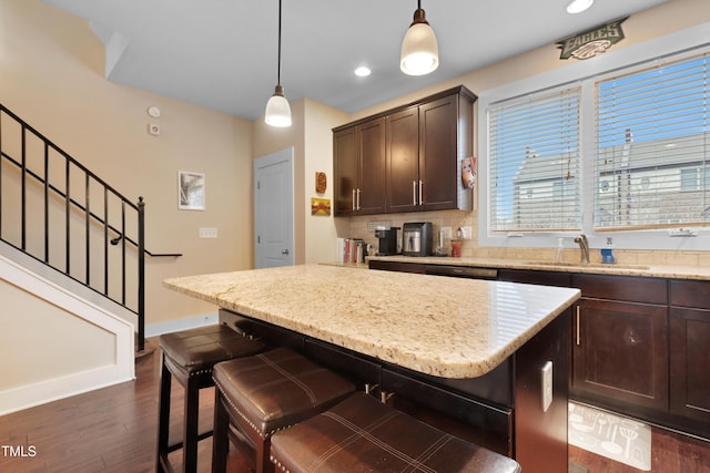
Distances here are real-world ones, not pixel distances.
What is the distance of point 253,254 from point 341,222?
1411mm

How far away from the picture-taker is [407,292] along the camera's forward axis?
120 cm

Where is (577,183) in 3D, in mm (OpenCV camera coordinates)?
(1867, -447, 2643)

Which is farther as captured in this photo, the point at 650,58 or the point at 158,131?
the point at 158,131

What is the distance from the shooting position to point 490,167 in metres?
3.10

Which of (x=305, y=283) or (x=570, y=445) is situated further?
(x=570, y=445)

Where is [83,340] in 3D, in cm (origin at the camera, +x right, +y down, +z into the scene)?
(-200, 77, 232)

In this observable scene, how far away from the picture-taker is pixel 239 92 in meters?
3.61

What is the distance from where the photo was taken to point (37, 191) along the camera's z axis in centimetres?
290

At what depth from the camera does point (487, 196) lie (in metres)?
3.11

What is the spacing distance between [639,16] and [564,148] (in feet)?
3.31

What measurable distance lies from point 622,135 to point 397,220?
7.04ft

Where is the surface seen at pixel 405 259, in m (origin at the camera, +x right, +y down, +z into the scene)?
(0.48, 0.22, 3.02)

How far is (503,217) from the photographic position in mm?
3041

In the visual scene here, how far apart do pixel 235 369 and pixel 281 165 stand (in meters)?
3.28

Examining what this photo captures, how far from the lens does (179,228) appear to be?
3828mm

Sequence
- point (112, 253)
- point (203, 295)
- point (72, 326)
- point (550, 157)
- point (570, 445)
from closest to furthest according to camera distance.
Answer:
point (203, 295) < point (570, 445) < point (72, 326) < point (550, 157) < point (112, 253)

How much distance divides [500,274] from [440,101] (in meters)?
1.76

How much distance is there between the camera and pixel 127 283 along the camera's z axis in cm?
342

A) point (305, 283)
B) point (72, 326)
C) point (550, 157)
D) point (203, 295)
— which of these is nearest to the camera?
point (203, 295)

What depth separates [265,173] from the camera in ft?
14.0

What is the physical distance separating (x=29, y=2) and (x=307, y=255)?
3464 millimetres

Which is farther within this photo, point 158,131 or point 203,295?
point 158,131
